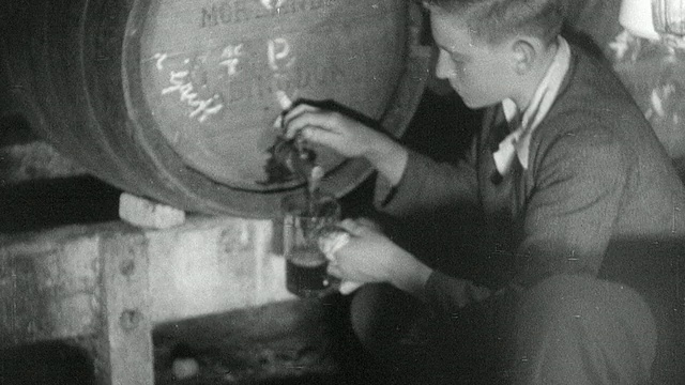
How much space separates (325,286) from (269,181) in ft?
1.07

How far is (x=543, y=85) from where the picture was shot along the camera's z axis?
2412 mm

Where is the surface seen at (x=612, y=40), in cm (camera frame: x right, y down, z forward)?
(99, -56, 353)

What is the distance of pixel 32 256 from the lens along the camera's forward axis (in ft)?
8.02

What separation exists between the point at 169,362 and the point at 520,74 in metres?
1.62

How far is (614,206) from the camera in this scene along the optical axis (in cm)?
224

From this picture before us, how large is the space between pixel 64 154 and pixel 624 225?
1.51 metres

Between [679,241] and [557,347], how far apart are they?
58 cm

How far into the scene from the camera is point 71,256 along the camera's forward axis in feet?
8.11

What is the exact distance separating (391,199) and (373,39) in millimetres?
488

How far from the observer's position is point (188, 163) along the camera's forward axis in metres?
2.36

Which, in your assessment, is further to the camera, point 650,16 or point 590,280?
point 650,16

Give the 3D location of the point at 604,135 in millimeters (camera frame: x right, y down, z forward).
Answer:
(603, -132, 2223)

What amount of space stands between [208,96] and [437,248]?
954mm

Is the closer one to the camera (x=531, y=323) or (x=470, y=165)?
(x=531, y=323)

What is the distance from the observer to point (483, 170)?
2707mm

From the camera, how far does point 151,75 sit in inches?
86.5

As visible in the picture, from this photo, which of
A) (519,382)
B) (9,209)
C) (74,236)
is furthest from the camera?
(9,209)

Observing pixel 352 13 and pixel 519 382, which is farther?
pixel 352 13

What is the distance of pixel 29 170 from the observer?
3.32 meters

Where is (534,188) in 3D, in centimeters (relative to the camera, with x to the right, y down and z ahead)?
(47, -1, 236)

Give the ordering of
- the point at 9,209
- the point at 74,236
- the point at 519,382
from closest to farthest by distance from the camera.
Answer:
the point at 519,382 → the point at 74,236 → the point at 9,209

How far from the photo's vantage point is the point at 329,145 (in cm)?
252
